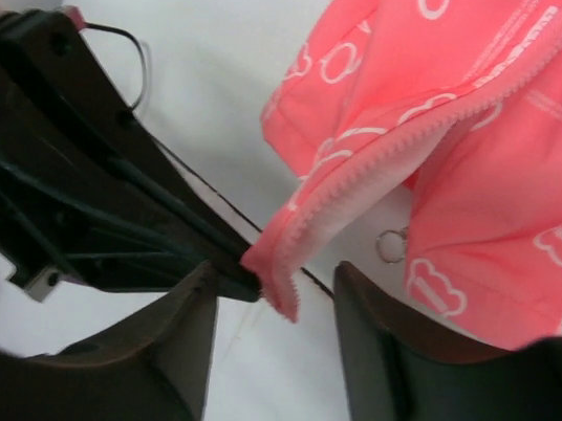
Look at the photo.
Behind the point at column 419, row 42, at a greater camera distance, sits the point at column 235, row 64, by 184 millimeters.
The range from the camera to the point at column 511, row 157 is 178 millimeters.
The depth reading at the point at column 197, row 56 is 370 millimeters.
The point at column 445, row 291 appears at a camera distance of 199 millimeters.
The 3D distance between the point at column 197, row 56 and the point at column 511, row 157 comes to 285 millimeters.
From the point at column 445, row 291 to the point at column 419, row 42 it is 115 millimeters.
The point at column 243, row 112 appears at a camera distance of 334 millimeters.
